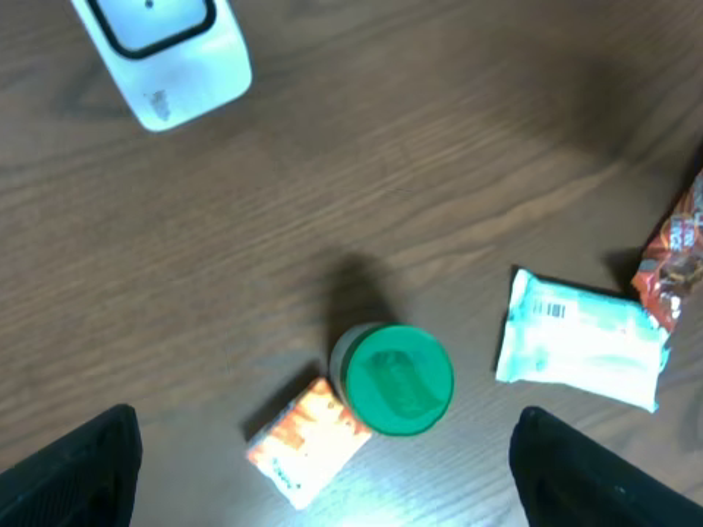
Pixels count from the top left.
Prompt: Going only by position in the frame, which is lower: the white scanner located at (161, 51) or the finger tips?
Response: the finger tips

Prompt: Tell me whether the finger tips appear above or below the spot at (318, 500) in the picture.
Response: above

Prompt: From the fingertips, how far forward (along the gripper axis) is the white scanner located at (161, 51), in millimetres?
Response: 263 millimetres

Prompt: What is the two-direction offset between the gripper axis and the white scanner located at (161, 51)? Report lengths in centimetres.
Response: left by 10.4 centimetres, up by 6.1 centimetres

